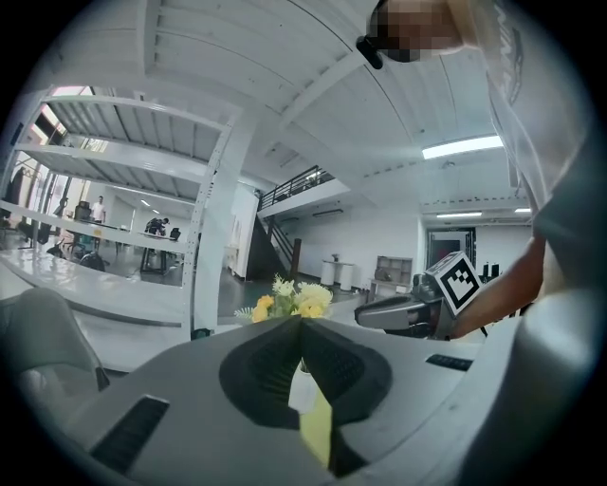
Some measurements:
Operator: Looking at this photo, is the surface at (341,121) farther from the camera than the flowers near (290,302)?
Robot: Yes
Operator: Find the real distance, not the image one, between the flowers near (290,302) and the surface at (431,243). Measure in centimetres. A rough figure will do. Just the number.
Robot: 686
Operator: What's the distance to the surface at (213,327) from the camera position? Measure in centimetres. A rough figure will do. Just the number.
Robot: 115
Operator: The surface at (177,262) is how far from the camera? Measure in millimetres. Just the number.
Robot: 3595
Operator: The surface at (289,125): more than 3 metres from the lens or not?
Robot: No
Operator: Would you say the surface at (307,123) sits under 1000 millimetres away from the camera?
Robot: No
